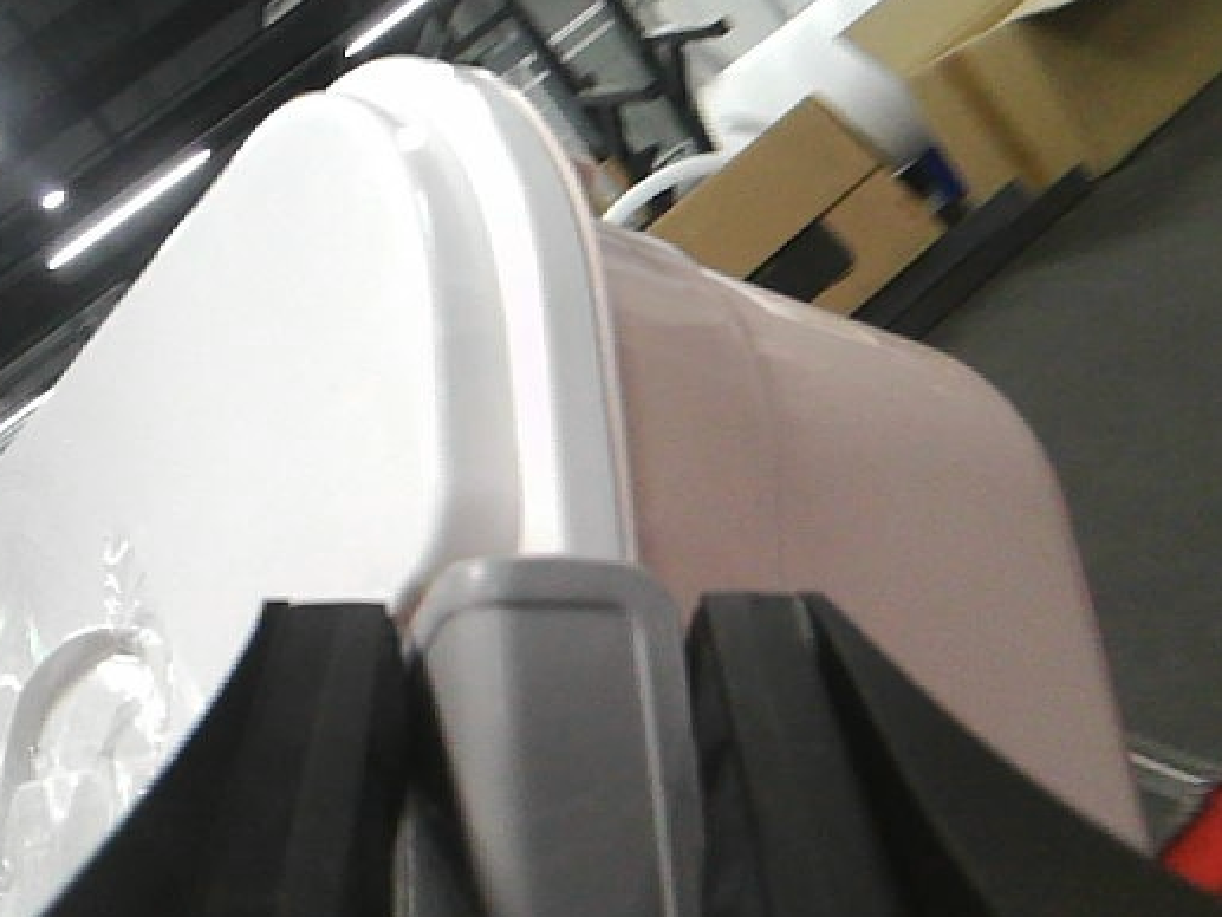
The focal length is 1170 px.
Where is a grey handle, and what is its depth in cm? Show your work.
Location: (544, 783)
Opposite edges: (450, 781), (692, 753)
Span in the image = √((692 − 450)² + (781 − 753)²) = 244 px
True span ≈ 2.1 cm
Distance from the camera = focal length × true span / span in the image = 1170 × 2.1 / 244 = 10.1 cm
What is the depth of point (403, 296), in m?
0.140
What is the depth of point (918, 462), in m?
0.202
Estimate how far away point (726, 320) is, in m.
0.180
